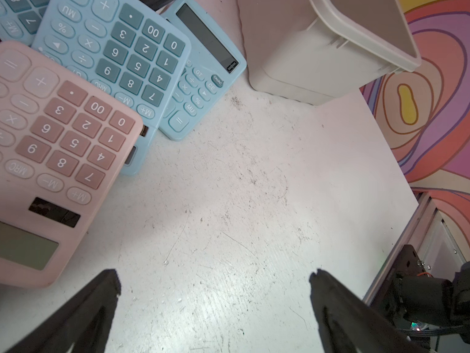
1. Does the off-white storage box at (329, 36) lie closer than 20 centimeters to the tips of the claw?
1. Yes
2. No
2. No
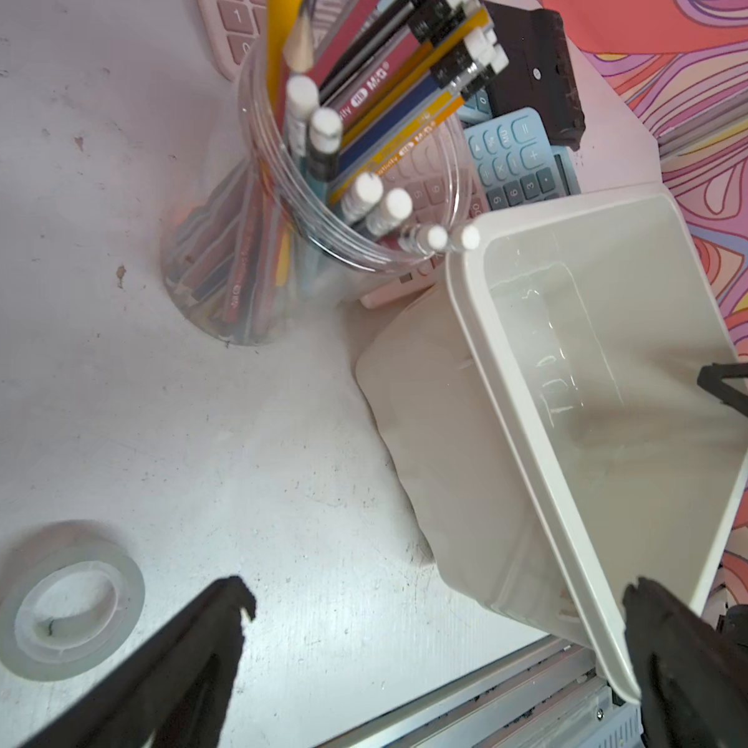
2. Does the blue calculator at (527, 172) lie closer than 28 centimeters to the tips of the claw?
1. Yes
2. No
2. No
